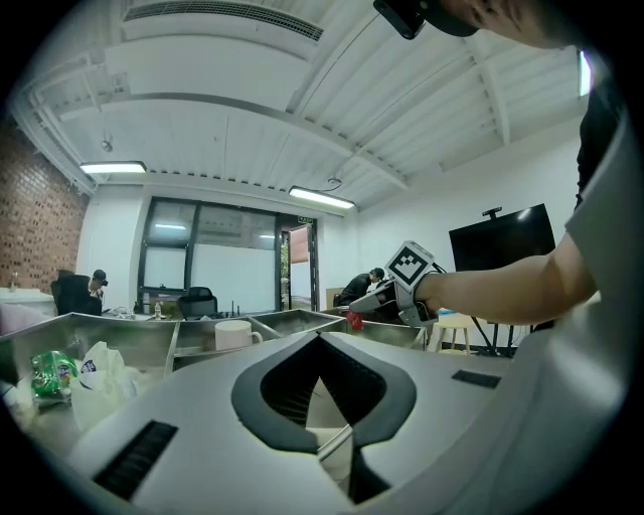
Pick the farther one: point x=365, y=200 or point x=260, y=221.
=> point x=365, y=200
Answer this for the image: point x=280, y=148 closer to the camera than point x=274, y=179? (Y/N)
=> Y
What is the distance between the camera and point x=302, y=245? A rough figure will do.
=> approx. 3.2 metres
